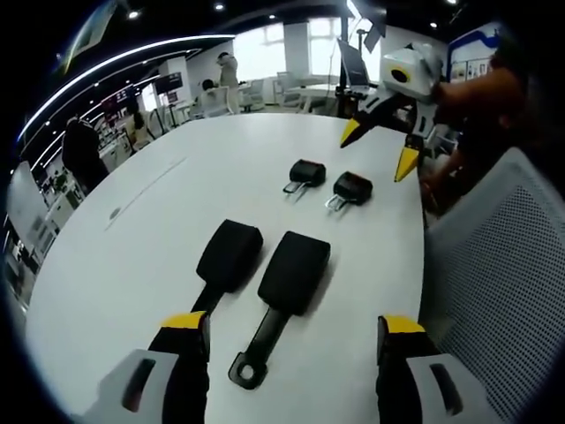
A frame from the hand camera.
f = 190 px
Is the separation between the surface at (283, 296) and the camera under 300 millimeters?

yes

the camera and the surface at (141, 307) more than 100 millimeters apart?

yes

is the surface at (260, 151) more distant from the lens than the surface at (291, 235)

yes

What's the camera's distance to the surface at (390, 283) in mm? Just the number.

178

